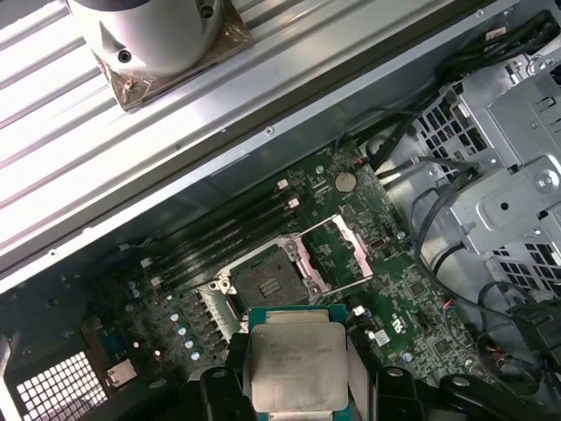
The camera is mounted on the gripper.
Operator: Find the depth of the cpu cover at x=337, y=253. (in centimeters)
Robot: It's about 33.5cm away.
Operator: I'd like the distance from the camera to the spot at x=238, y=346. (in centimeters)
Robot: Maybe 14.1cm.
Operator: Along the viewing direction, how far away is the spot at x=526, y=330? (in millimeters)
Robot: I'd estimate 268mm.
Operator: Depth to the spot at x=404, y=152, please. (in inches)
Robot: I'd say 14.1in.
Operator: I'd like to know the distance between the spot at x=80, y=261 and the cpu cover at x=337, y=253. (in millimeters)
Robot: It's about 220mm.
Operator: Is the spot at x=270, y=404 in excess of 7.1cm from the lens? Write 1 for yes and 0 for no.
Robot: 1
